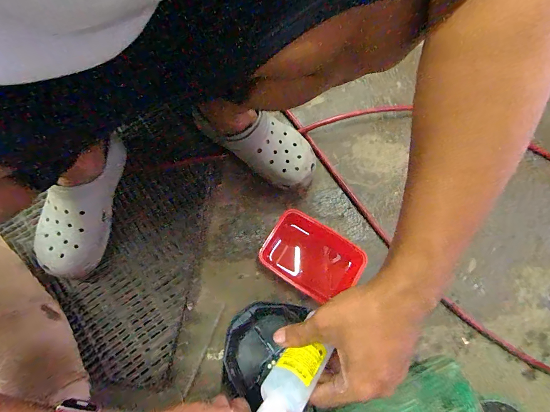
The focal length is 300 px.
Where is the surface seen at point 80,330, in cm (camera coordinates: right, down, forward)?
(-33.4, 21.5, 51.8)

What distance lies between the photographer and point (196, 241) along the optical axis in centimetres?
58.7

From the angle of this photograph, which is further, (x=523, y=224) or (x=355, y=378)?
(x=523, y=224)

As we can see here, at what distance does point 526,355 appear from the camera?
1.773ft

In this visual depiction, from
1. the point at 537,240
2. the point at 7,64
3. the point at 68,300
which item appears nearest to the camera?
the point at 7,64

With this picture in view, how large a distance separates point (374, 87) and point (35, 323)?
786 millimetres

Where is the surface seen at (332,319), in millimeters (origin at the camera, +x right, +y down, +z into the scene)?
(53, 104, 276)

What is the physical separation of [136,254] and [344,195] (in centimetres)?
42.1

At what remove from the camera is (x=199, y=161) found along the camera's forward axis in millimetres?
609

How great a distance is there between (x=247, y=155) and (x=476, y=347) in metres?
0.553

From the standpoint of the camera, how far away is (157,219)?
582mm

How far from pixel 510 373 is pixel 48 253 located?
82.4 centimetres

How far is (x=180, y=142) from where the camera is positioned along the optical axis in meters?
0.603

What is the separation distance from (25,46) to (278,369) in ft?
1.098

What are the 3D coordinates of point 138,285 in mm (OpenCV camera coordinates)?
(-247, 144, 545)

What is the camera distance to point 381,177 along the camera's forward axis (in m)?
0.656

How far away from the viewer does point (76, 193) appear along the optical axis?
0.510 meters

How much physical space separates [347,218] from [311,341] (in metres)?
0.354

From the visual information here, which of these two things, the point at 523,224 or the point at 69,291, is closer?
the point at 69,291

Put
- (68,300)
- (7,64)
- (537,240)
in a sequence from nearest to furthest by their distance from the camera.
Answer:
(7,64) → (68,300) → (537,240)

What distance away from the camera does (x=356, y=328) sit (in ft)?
0.854

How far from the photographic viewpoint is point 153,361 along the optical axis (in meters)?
0.506

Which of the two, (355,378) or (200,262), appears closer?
(355,378)
